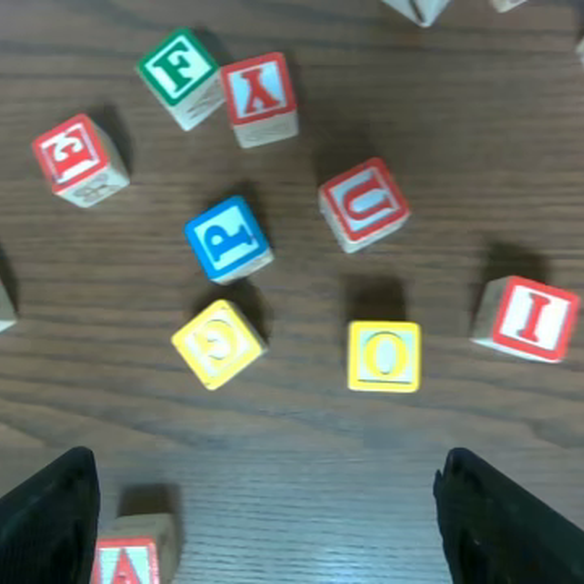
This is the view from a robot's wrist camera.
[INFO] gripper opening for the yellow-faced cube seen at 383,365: 1.2in.
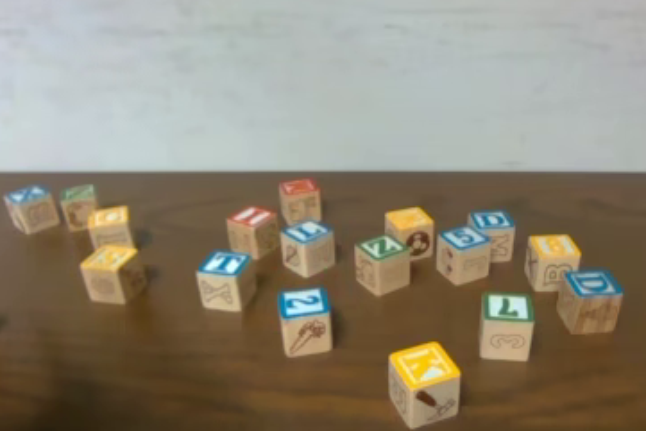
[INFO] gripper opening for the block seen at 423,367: 1.6in.
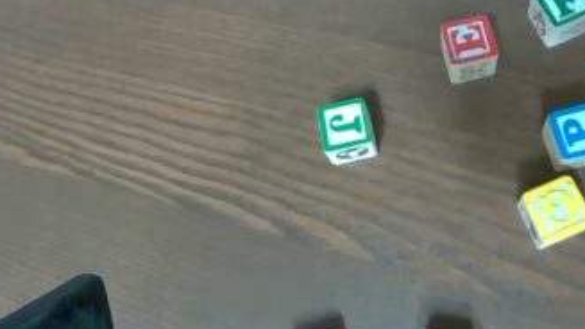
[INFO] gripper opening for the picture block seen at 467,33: 1.3in.
